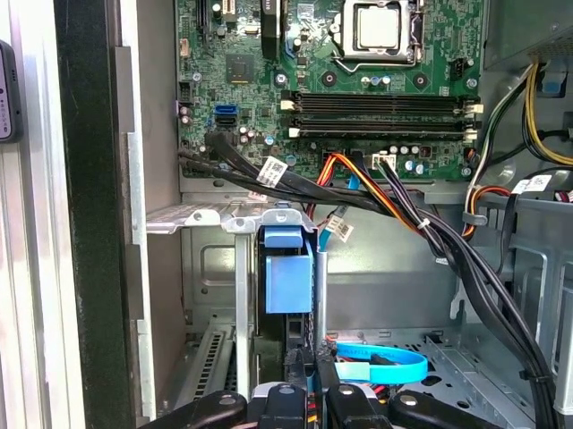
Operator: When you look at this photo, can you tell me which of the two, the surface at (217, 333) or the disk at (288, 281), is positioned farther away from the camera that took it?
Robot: The surface at (217, 333).
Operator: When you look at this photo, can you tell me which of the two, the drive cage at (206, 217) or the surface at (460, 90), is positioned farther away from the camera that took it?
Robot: The surface at (460, 90).
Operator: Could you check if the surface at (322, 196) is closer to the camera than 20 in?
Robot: Yes.
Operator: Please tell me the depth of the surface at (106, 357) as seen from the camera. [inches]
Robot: 5.5 in.
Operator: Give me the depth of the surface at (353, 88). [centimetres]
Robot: 28.4 cm.
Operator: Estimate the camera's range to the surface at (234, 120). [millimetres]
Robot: 277 mm.
